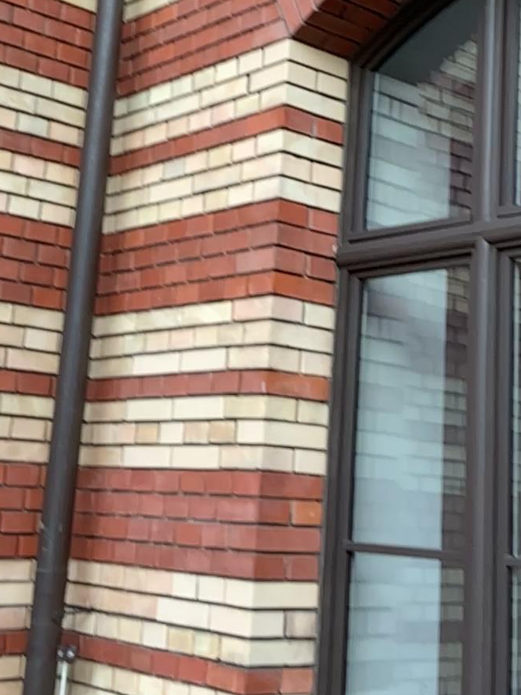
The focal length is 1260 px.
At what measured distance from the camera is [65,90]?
4193 millimetres

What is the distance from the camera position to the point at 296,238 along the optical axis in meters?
3.64

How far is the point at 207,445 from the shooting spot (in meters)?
3.72

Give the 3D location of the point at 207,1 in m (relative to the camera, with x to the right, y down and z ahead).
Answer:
(-0.17, -1.12, 4.00)

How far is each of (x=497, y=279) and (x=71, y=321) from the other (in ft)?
4.80

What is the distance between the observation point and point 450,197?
152 inches

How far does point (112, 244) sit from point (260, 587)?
1.22m

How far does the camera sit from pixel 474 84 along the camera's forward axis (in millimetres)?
3337

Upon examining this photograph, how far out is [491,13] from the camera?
3.35 metres

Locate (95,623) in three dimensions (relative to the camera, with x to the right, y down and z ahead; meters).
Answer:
(-0.49, 0.80, 3.89)

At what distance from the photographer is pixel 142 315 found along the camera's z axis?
3.95m

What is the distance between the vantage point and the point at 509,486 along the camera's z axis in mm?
3274

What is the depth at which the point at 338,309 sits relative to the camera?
12.1ft

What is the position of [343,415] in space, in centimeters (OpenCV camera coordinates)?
(24, 20, 374)
